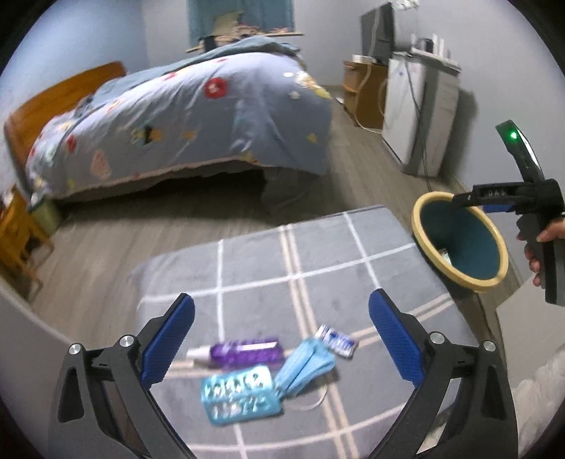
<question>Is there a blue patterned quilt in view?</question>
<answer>Yes.</answer>
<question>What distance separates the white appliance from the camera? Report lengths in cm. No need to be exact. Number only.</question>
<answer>71</answer>
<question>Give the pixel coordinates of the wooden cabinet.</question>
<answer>364,94</answer>
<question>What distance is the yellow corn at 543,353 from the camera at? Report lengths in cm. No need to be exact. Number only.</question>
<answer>Yellow corn not found.</answer>
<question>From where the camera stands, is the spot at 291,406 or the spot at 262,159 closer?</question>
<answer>spot at 291,406</answer>
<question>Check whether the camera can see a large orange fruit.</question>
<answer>No.</answer>
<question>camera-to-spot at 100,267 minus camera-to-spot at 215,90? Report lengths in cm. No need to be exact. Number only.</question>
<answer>11</answer>
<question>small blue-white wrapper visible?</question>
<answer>Yes.</answer>
